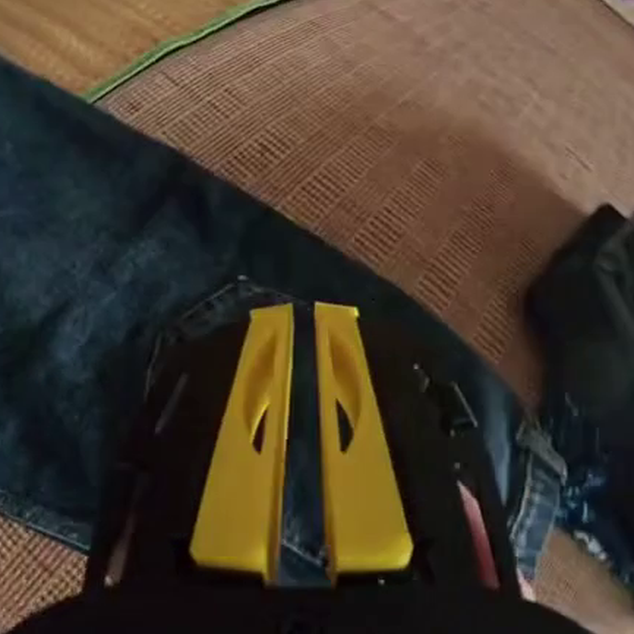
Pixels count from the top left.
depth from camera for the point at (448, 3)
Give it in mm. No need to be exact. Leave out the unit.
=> 708
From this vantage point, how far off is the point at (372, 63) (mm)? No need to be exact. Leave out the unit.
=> 551
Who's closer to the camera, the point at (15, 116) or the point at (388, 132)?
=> point at (15, 116)
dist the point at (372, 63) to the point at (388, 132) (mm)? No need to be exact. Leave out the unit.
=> 146
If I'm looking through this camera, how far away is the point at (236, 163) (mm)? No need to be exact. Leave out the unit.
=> 431
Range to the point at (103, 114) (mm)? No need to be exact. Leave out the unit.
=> 371
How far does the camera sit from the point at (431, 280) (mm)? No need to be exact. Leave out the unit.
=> 437
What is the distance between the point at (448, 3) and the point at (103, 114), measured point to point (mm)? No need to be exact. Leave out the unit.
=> 751
